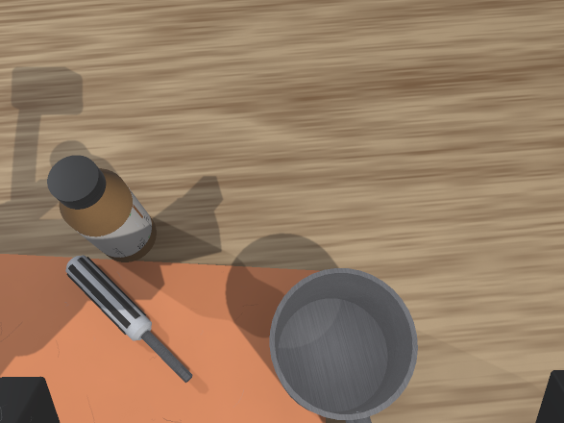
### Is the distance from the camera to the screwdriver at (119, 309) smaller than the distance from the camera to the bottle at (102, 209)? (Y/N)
N.

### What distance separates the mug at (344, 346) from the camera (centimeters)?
It's about 36.7 cm away.

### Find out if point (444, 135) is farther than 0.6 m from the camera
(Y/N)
N.

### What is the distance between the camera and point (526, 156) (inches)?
I'd estimate 16.7 in.

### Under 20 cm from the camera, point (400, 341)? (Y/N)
N.

